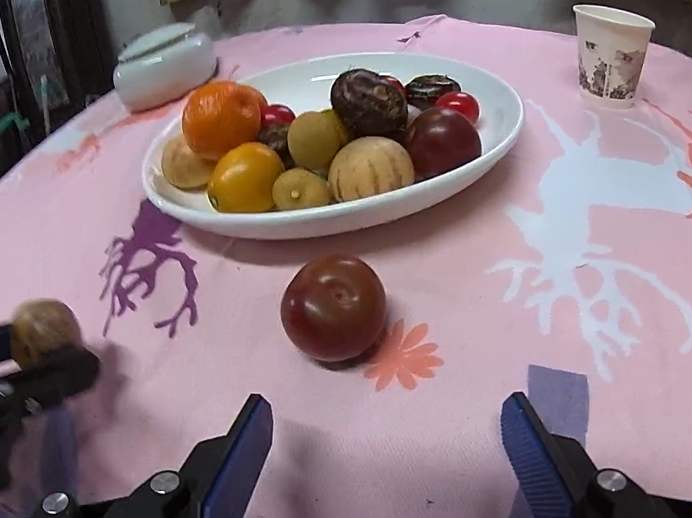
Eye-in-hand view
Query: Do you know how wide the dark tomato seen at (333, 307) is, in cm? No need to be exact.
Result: Close to 4 centimetres.
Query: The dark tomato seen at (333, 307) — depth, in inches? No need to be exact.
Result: The depth is 5 inches.
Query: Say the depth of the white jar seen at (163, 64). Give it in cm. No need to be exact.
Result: I'd estimate 36 centimetres.
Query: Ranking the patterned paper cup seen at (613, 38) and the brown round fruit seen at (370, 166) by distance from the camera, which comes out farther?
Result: The patterned paper cup, by depth.
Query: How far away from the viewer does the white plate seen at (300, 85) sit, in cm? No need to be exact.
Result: Somewhere near 32 centimetres.
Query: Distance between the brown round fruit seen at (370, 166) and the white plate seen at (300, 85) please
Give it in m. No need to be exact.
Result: Around 0.20 metres, point to point.
